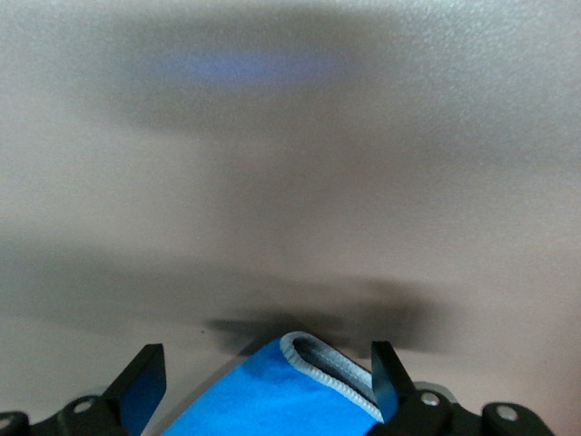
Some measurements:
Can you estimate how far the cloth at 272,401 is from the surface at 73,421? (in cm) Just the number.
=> 8.6
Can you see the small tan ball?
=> No.
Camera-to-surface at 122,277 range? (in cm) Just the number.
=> 15.5
